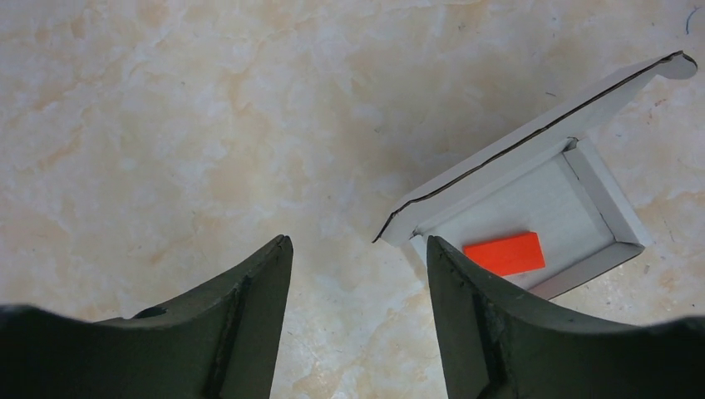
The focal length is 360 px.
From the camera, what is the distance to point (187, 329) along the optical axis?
6.1 centimetres

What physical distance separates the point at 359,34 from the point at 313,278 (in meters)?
0.195

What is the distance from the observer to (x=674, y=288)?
9.61 inches

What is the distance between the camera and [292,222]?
28.4 cm

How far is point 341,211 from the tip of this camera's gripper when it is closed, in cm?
13.1

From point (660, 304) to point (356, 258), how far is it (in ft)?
0.703

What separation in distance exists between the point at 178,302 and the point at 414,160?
8.43 inches

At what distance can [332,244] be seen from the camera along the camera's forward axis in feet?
0.915

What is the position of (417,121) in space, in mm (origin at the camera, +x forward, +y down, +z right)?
(273, -59, 45)

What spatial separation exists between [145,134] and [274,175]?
0.401 feet

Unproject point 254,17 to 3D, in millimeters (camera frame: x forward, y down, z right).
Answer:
(295, -151, -86)

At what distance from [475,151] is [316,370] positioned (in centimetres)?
20.6

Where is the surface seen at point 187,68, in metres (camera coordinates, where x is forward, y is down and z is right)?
(0.302, -0.111, -0.145)

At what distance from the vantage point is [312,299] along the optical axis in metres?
0.279

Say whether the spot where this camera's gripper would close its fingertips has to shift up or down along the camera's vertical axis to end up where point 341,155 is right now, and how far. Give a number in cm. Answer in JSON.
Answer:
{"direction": "up", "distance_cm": 5.4}

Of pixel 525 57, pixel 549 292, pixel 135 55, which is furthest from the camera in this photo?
pixel 135 55

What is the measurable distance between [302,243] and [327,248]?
0.020 metres

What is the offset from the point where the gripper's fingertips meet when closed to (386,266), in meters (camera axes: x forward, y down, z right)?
(0.123, 0.031, 0.021)

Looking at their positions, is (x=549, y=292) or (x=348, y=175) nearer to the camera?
(x=549, y=292)

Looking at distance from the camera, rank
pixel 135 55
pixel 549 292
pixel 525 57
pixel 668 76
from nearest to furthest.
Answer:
pixel 668 76 < pixel 549 292 < pixel 525 57 < pixel 135 55

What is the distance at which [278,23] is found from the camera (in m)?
0.292

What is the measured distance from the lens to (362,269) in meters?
0.275

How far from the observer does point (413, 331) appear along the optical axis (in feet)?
0.878

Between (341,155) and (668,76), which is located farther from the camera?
(341,155)

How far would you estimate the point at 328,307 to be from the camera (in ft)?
0.910

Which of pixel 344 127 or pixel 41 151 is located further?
pixel 41 151

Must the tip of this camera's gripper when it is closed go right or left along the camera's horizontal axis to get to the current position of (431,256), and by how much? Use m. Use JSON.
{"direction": "right", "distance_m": 0.029}
